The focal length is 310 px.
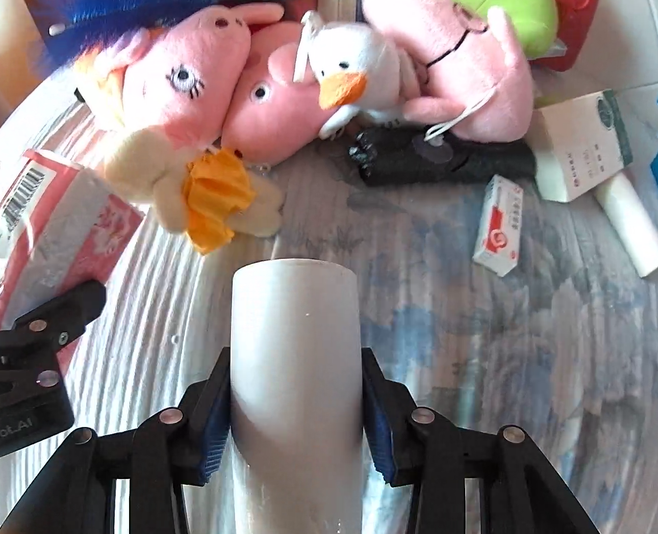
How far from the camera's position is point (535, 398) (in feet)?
0.474

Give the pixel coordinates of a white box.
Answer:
(585, 151)

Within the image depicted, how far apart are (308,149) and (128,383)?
0.620 feet

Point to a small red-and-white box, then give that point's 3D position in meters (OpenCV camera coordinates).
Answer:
(501, 227), at (0.110, -0.025, 0.177)

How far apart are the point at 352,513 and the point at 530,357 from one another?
14.0 centimetres

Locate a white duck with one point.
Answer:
(349, 64)

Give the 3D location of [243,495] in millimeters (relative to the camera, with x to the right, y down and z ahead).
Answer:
(-25, 71, 77)

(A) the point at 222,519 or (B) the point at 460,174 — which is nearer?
(A) the point at 222,519

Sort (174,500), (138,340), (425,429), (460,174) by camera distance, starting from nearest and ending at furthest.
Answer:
(174,500), (425,429), (138,340), (460,174)

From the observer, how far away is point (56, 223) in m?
0.084

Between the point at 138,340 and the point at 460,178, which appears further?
the point at 460,178

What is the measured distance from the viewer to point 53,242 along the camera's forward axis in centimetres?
8.4

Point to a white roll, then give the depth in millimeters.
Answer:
[295, 332], 87 millimeters

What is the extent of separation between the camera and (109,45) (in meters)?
0.150

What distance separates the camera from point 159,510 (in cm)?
3.9

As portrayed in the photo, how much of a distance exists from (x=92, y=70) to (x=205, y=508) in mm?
310

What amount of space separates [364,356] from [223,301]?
0.087 meters

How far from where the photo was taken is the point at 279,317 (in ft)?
0.289

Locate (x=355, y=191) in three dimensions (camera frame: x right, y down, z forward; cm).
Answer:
(1.7, -4.8, 19.6)

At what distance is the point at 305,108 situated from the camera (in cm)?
18.2

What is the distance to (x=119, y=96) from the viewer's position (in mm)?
179
